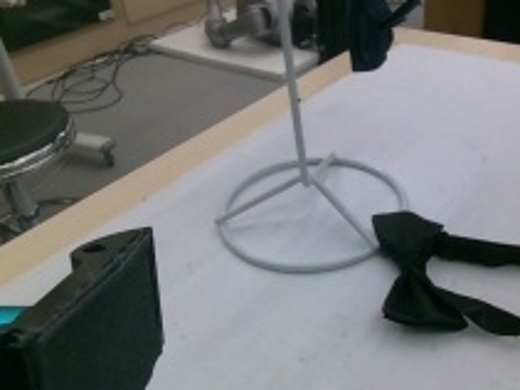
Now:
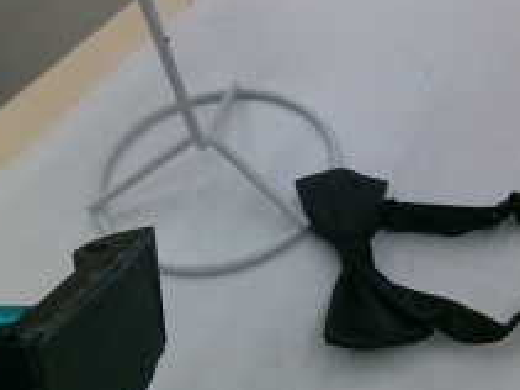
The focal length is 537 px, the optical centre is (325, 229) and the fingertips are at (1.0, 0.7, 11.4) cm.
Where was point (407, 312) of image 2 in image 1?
[448, 303]
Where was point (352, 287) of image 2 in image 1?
[408, 284]
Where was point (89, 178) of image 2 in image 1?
[217, 204]
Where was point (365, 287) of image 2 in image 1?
[418, 285]
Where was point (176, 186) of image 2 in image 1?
[280, 215]
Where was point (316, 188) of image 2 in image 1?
[387, 221]
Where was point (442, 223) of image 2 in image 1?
[483, 255]
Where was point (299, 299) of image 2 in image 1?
[366, 295]
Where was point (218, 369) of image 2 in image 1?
[298, 332]
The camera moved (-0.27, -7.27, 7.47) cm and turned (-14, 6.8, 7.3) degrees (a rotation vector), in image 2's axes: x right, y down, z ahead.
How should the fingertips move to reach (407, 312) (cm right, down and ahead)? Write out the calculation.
Match in image 1: (448, 303)
Lens distortion: small
Corrected for the turn = (448, 303) rotated by (14, -6.8, -7.3) degrees = (382, 159)
Shift in y = 159 - 312 = -153 px
Pixels from centre = 159 - 229 = -70 px
Depth = (focal length × move down - pixels from centre × move ahead) / shift = (537 × (-7.27) - (-70) × 7.47) / (-153) = (-3903.99 - (-522.9)) / (-153) = -3381.09 / (-153) = 22.1 cm
Right of the camera = (x - centre x) × depth / focal length = (407 - 325) × 22.1 / 537 = 3.4 cm
Down from the camera = (y - centre y) × depth / focal length = (312 - 229) × 22.1 / 537 = 3.4 cm
Offset = (right, down, depth) - fingertips = (3.4, 3.4, 22.1) - (1.0, 0.7, 11.4) = (2.4, 2.7, 10.7) cm
Would the fingertips close on that exact spot? no
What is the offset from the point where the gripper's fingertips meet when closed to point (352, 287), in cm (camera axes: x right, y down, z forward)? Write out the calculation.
Match in image 1: (408, 284)
Lens distortion: small
Corrected for the turn = (408, 284) rotated by (14, -6.8, -7.3) degrees = (342, 145)
Shift in y = 145 - 287 = -142 px
Pixels from centre = 145 - 229 = -84 px
Depth = (focal length × move down - pixels from centre × move ahead) / shift = (537 × (-7.27) - (-84) × 7.47) / (-142) = (-3903.99 - (-627.48)) / (-142) = -3276.51 / (-142) = 23.1 cm
Right of the camera = (x - centre x) × depth / focal length = (352 - 325) × 23.1 / 537 = 1.2 cm
Down from the camera = (y - centre y) × depth / focal length = (287 - 229) × 23.1 / 537 = 2.5 cm
Offset = (right, down, depth) - fingertips = (1.2, 2.5, 23.1) - (1.0, 0.7, 11.4) = (0.2, 1.8, 11.7) cm
Would the fingertips close on that exact spot? no
